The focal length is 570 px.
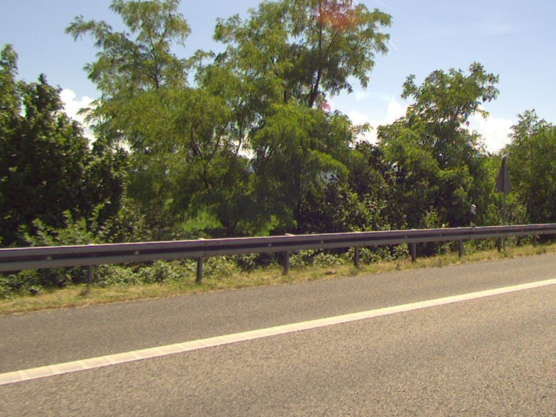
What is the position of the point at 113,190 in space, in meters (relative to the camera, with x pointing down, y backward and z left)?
(-0.40, -13.07, 3.67)

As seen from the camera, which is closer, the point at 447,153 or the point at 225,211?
the point at 225,211

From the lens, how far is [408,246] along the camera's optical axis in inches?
636

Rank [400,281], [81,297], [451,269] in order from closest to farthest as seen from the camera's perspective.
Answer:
[81,297] < [400,281] < [451,269]

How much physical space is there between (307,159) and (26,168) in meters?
6.68

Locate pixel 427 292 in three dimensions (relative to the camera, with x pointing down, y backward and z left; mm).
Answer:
(1291, -9060, -2419)

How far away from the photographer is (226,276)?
1093 centimetres

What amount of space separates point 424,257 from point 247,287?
633 cm

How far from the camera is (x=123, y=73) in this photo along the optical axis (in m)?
20.8

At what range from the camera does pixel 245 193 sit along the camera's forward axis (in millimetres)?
16783

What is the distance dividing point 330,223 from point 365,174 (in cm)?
292

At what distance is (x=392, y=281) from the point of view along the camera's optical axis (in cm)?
1021

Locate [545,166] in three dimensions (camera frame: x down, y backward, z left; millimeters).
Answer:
(-1656, -22668, -10958)

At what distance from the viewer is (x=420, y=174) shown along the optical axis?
19.2 metres

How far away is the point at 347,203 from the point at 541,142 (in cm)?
1142

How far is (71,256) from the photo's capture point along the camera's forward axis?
28.6ft

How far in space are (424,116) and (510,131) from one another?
509 centimetres

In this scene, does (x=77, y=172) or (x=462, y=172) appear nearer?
(x=77, y=172)

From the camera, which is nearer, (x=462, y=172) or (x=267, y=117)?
(x=267, y=117)

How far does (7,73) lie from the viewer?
555 inches

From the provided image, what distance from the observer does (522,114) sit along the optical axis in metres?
23.3

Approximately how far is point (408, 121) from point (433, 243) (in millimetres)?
5628

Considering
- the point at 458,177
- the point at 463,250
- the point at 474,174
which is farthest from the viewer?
the point at 474,174
